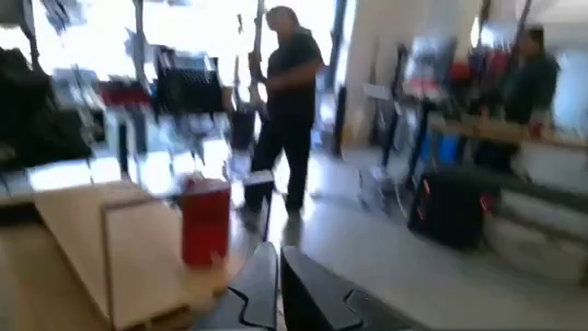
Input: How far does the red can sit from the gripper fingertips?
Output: 33.2 cm
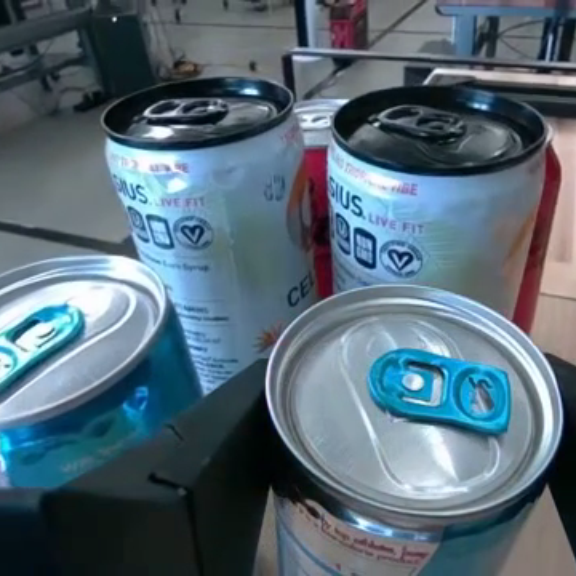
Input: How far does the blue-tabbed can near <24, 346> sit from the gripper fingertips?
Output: 8.0 cm
